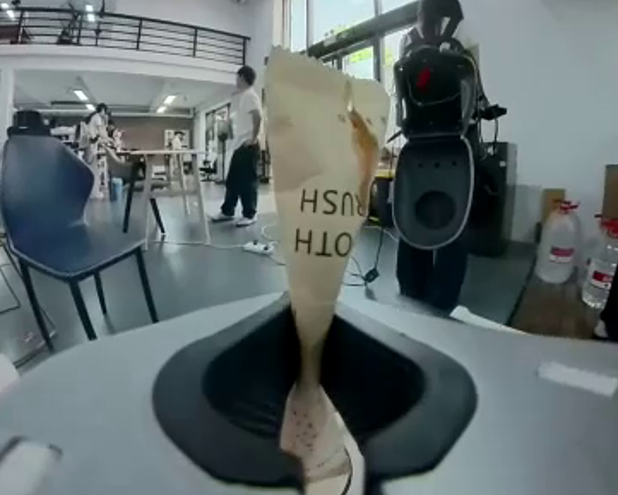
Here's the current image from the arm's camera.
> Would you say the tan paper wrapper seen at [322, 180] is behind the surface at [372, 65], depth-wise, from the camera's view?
no
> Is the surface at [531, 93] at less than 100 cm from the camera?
no
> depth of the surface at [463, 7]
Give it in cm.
roughly 167.9 cm
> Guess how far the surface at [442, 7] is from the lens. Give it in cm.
roughly 77.4 cm
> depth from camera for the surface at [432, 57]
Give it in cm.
roughly 79.0 cm
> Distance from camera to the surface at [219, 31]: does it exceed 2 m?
yes
